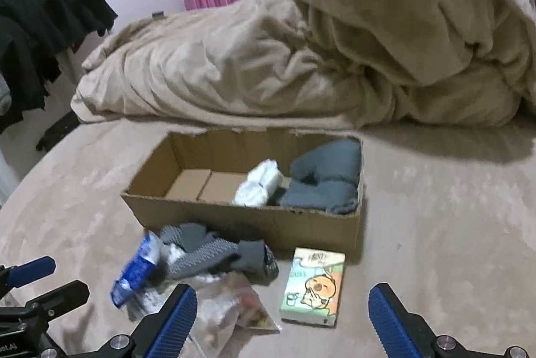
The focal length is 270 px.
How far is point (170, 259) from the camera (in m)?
0.252
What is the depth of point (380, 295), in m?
0.102
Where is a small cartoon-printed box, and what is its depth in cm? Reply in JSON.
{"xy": [316, 286], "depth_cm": 21.9}
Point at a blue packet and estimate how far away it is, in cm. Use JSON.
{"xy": [134, 272], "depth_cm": 22.0}
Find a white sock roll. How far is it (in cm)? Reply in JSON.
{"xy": [258, 188], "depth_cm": 29.2}
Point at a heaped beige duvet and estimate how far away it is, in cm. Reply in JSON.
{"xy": [354, 46], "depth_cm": 34.7}
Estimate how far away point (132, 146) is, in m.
0.494
